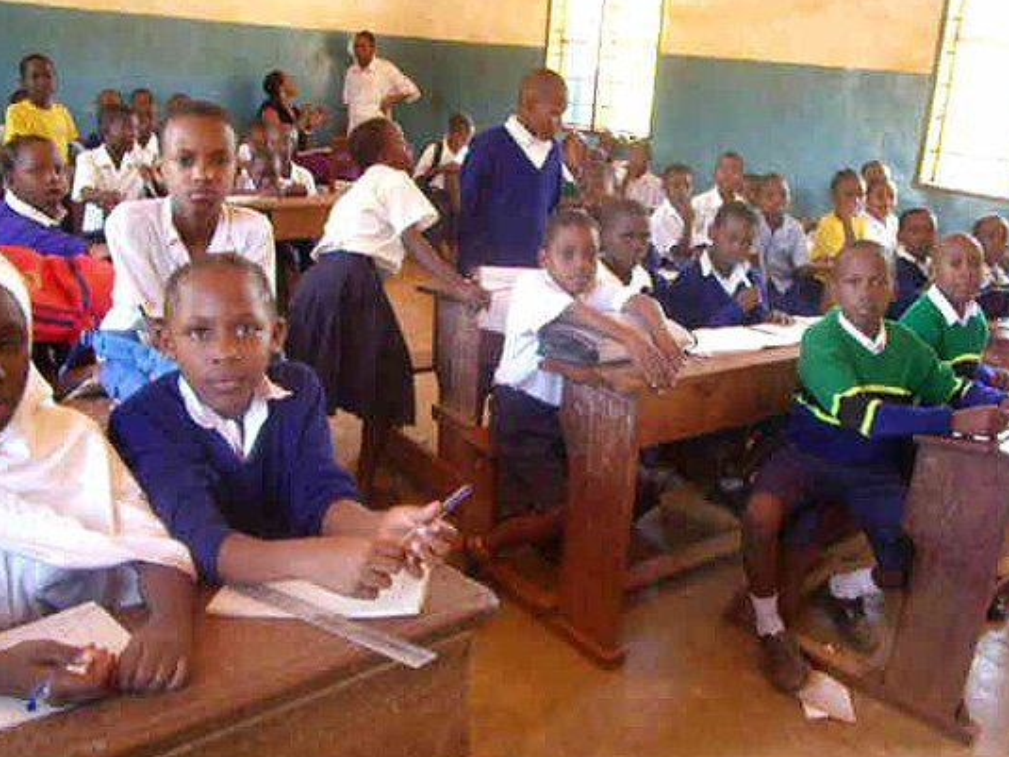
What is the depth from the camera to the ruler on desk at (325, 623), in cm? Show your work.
Opposite edges: (236, 587), (432, 663)
Actual size parallel to the image plane: about 25.1 cm
Apparent size = sqrt((432 - 236)^2 + (663 - 587)^2) = 210 px
Focal length: about 920 px
Distance from the camera = focal length * actual size / apparent size = 920 * 25.1 / 210 = 110.0 cm
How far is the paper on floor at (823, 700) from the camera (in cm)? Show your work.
Opposite edges: (798, 697), (851, 697)
Actual size parallel to the image plane: about 13.6 cm
Apparent size = 851 - 798 = 53 px
Distance from the camera = focal length * actual size / apparent size = 920 * 13.6 / 53 = 236.1 cm
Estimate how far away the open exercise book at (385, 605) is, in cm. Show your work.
Opposite edges: (207, 610), (428, 592)
Actual size parallel to the image plane: about 27.8 cm
Apparent size = sqrt((428 - 207)^2 + (610 - 592)^2) = 222 px
Distance from the camera = focal length * actual size / apparent size = 920 * 27.8 / 222 = 115.2 cm
